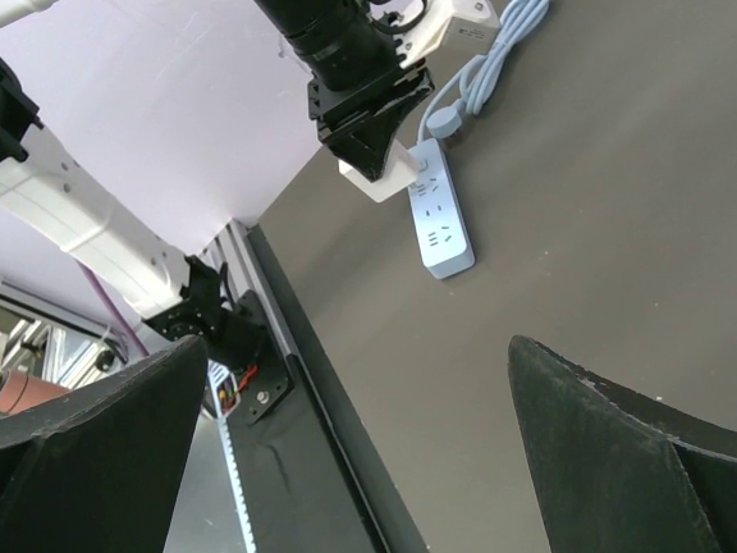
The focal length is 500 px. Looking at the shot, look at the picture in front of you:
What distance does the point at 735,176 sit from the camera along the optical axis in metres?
0.35

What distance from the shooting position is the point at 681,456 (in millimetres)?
69

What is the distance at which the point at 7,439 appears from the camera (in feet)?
0.24

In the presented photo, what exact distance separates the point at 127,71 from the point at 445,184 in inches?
19.33

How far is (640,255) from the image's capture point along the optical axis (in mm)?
368

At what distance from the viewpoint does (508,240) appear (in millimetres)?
453

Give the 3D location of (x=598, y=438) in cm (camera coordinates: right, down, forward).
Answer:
(4.3, 3.0, 9.3)

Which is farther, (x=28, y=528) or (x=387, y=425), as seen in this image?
(x=387, y=425)

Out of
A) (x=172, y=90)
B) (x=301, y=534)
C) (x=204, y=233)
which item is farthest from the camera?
(x=204, y=233)

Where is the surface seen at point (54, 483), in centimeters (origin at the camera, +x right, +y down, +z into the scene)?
(-4.8, 3.1, 7.5)

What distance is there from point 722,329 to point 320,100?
32.6 centimetres

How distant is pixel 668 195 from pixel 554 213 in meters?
0.09

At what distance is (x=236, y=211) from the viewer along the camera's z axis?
85.7 cm

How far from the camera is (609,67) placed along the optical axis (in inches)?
18.66

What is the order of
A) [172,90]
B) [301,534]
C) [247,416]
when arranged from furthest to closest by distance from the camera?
1. [172,90]
2. [247,416]
3. [301,534]

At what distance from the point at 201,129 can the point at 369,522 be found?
612mm

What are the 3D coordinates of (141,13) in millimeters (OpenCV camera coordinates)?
(-301, -349, 659)

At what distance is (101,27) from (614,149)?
64.2 centimetres

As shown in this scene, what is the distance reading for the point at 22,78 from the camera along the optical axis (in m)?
0.65

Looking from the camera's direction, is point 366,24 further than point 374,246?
No

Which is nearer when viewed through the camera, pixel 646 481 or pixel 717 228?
pixel 646 481

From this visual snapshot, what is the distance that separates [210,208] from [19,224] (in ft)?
0.90

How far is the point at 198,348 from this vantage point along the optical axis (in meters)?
0.14
